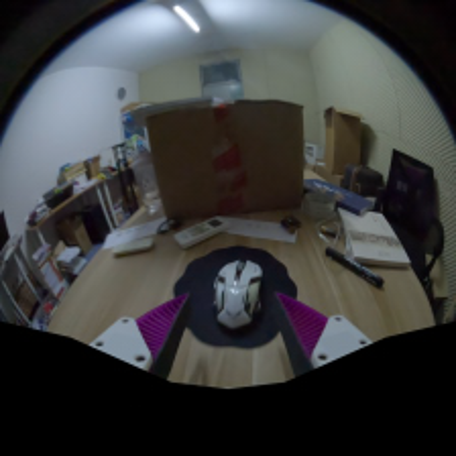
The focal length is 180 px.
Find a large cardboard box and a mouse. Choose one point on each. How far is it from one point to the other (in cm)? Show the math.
Large cardboard box: at (239, 157), depth ≈ 43.1 cm
Mouse: at (237, 288), depth ≈ 22.6 cm
Difference across the image ≈ 25.9 cm
Depth difference = 43.1 − 22.6 = 20.5 cm
Distance = √(difference across the image² + depth difference²) = √(25.9² + 20.5²) = 33.0 cm
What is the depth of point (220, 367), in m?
0.17
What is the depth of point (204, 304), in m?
0.26
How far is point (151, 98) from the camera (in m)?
2.99
